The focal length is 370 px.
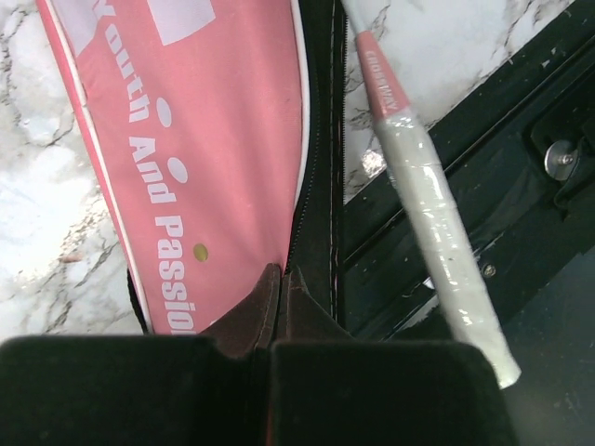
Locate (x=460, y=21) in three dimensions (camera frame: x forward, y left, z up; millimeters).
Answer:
(248, -110, 141)

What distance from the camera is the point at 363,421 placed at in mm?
29

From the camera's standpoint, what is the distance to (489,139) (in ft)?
0.88

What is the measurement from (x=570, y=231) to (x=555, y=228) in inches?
0.57

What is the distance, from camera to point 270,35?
0.12 meters

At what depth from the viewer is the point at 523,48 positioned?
25.9 cm

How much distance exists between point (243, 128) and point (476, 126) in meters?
0.20

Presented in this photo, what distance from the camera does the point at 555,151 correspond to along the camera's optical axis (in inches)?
10.52

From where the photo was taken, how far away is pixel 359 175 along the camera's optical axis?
0.25 meters

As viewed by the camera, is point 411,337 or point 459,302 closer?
point 459,302

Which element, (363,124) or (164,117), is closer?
(164,117)

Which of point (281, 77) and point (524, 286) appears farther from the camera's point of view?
point (524, 286)

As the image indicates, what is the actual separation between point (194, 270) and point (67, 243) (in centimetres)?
11.2

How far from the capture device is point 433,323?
0.27 metres

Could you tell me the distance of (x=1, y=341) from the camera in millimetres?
222

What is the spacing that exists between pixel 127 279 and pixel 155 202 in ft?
0.24

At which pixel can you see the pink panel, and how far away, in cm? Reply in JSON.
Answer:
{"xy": [204, 139], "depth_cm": 14.7}

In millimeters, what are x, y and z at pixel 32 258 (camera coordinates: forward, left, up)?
(220, 163, -19)
